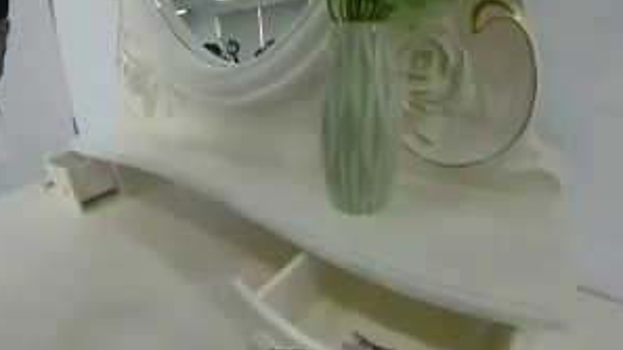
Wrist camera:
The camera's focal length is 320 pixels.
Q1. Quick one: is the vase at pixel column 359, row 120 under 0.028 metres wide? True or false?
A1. False.

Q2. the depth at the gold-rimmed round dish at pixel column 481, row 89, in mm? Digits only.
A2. 212

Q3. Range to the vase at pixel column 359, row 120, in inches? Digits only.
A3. 7.5

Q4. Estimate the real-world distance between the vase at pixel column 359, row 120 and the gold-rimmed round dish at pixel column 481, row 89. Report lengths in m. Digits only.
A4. 0.107

